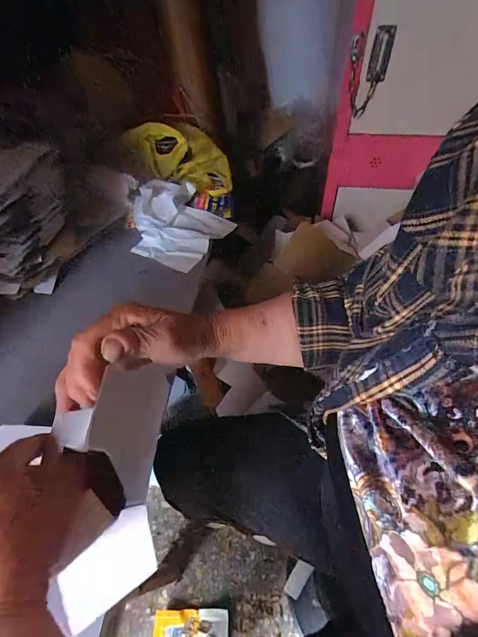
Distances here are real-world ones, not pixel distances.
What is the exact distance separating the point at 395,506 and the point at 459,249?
0.441ft

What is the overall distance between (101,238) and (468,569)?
621 mm

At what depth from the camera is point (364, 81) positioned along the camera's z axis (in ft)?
2.260

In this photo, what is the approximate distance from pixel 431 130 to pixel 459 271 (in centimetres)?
95.1

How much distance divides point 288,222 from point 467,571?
0.889 meters

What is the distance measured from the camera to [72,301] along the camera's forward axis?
0.571m

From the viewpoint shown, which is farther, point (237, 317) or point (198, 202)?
point (198, 202)

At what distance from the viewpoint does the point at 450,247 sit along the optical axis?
0.534ft

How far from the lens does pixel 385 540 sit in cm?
15.5

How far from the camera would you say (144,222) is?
62.1 centimetres

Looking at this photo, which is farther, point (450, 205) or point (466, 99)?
point (466, 99)

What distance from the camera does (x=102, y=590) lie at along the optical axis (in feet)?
0.887

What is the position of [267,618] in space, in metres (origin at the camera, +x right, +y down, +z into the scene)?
(0.059, 0.623, 0.674)

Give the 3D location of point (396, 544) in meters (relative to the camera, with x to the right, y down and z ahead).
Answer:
(0.074, 0.107, 0.153)

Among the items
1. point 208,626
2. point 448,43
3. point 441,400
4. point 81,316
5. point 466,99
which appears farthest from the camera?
point 466,99

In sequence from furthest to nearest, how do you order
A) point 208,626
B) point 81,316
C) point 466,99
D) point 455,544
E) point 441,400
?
point 466,99, point 208,626, point 81,316, point 441,400, point 455,544

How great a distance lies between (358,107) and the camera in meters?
0.720

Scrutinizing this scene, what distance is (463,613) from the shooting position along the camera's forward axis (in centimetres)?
13.2

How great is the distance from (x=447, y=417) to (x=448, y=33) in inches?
37.48

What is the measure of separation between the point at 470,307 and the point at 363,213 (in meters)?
0.776

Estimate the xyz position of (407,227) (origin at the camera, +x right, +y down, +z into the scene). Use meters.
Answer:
(0.101, -0.055, 0.195)

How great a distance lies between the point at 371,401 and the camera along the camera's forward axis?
0.632 ft

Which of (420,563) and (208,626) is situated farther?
(208,626)
